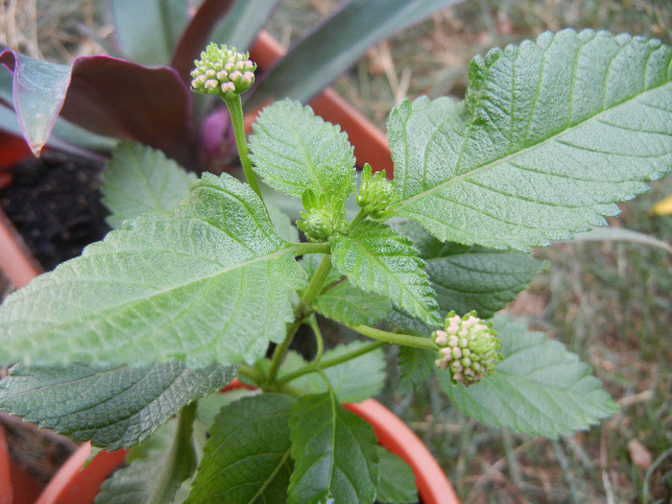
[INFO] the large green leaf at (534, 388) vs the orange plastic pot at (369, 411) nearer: The large green leaf
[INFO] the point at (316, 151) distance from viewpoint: 20 centimetres
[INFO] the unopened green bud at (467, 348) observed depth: 18 centimetres
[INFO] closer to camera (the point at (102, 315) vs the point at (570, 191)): The point at (102, 315)
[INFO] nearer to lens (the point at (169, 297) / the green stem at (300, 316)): The point at (169, 297)
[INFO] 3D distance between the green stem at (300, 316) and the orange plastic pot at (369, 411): 7 centimetres
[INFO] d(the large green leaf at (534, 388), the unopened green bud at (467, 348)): 6 centimetres
